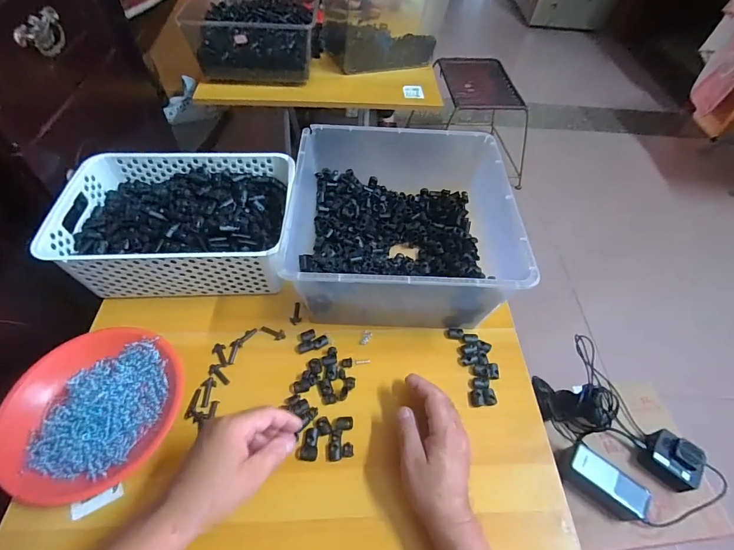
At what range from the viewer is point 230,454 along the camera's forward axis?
0.339 metres

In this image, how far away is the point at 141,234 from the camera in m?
0.514

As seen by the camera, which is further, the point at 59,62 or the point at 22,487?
the point at 59,62

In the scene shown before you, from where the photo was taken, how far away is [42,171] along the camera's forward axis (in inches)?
19.98

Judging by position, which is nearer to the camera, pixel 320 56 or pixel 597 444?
pixel 597 444

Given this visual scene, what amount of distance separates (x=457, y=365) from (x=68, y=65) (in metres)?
0.689

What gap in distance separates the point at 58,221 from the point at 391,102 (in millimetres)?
752

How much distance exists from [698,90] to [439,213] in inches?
86.66

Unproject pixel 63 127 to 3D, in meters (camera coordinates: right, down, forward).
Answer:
(-0.438, -0.213, 0.540)

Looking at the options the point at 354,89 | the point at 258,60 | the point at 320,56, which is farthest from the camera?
the point at 320,56

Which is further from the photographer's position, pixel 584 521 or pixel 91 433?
pixel 584 521

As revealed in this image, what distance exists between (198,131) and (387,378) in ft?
5.066

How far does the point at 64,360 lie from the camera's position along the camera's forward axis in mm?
459

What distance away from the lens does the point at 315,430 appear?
444 millimetres

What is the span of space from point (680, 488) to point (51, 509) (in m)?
0.914

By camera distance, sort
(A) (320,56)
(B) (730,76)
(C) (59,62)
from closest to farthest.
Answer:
(C) (59,62), (A) (320,56), (B) (730,76)

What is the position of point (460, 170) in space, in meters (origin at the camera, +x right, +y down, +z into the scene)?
(0.161, -0.180, 0.645)

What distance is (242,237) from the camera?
0.521 meters

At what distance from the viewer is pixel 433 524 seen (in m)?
0.357

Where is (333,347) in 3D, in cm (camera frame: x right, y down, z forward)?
(-4.6, 9.7, 50.3)

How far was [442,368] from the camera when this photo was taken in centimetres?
50.2

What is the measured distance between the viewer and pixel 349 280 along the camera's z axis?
0.415 metres

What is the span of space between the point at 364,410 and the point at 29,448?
0.373m
